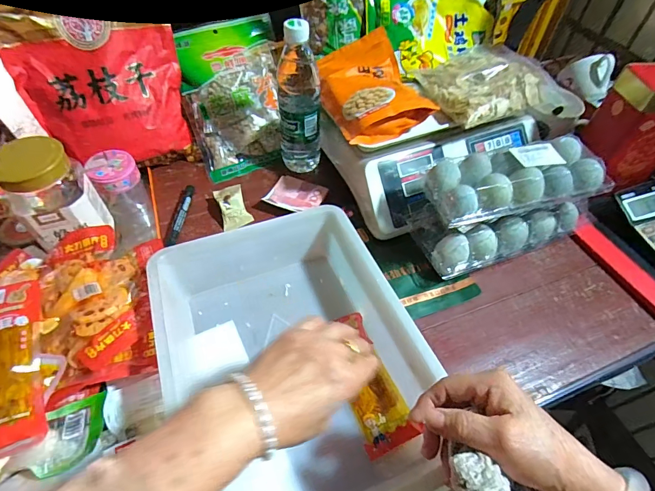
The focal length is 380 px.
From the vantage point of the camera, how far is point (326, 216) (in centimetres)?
51.7

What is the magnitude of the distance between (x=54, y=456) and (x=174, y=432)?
0.190 m

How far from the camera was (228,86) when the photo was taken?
65.4cm

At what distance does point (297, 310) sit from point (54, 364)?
0.259m

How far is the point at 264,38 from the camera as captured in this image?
0.694m

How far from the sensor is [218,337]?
0.462 metres

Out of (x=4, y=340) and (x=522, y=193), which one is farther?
(x=522, y=193)

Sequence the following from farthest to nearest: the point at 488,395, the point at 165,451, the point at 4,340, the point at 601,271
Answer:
the point at 601,271, the point at 4,340, the point at 488,395, the point at 165,451

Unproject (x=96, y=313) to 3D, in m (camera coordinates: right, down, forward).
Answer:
(-0.257, 0.075, 0.424)

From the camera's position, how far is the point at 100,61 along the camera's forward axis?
55.7 cm

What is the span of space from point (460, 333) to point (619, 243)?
303mm

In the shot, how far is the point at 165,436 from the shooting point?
0.237m

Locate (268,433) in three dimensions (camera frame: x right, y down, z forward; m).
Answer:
(-0.039, 0.124, 0.252)

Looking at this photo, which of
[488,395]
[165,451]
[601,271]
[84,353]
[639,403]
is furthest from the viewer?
[639,403]

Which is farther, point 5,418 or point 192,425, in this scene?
point 5,418

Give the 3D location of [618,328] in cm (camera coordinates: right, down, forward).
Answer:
(37.6, 10.7, 49.4)

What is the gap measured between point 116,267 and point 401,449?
0.402 m

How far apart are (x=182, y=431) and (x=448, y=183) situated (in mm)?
396

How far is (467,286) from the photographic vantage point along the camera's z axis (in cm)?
51.4

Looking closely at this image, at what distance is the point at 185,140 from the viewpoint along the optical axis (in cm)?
66.2

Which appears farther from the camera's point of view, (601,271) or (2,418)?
(601,271)

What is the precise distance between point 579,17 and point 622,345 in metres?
0.902

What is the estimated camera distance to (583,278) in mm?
544
